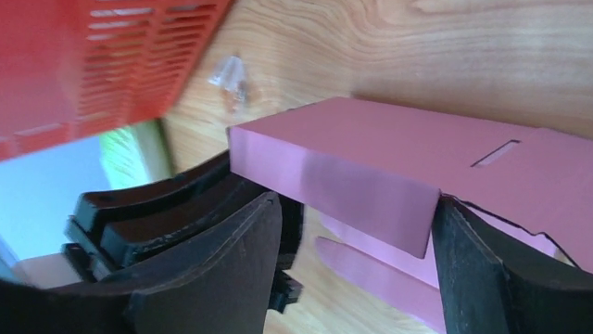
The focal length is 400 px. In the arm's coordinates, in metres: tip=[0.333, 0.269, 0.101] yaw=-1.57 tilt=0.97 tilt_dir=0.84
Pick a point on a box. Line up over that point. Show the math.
Box: at (410, 159)
Where the gripper would land: (343, 202)
Gap right in the picture: about 0.014 m
Gap up in the picture: about 0.016 m
Picture right, in the arm's axes = (cos(yaw), sin(yaw)) = (cos(-1.57), sin(-1.57)) = (0.001, -1.000)
Picture up, in the arm's axes = (-sin(yaw), cos(yaw)) = (1.000, 0.001)
Move = gap right * picture right + gap up * picture up = 0.014 * (0.001, -1.000) + 0.016 * (1.000, 0.001) = (0.016, -0.014) m
Goal = tip + move = (0.333, 0.269) + (0.016, -0.014) = (0.349, 0.255) m
Length of the move = sqrt(0.016^2 + (-0.014)^2) = 0.021 m
Lined up to begin with (within 0.02 m)? 0.021 >= 0.02, so no
